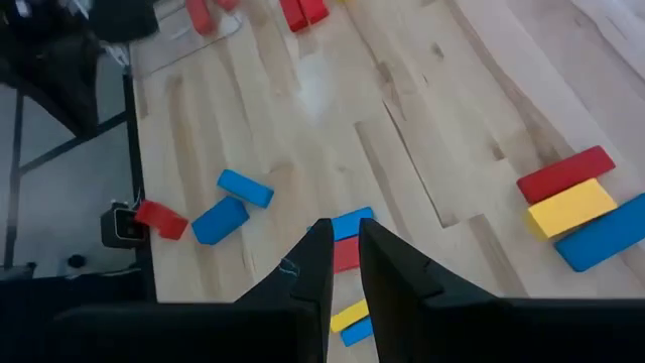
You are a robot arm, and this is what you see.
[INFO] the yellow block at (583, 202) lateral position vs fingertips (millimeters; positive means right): 214
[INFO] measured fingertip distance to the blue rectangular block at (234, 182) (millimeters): 333
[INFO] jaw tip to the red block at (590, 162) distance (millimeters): 306
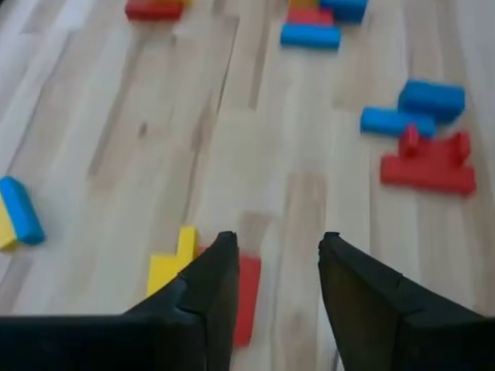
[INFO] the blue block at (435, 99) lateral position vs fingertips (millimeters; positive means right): 189
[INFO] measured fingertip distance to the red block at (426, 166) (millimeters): 292
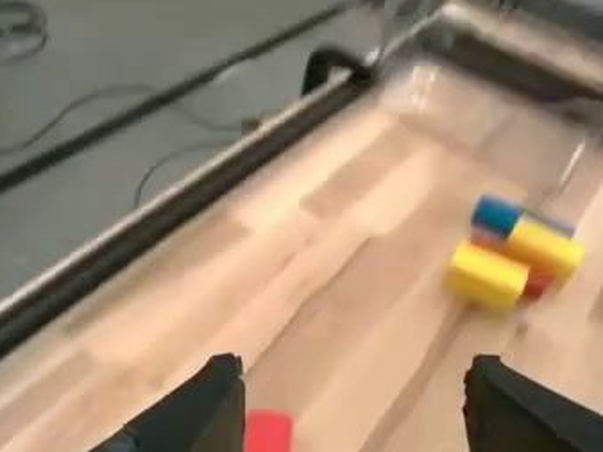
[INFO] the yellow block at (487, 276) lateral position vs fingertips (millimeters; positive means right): 134
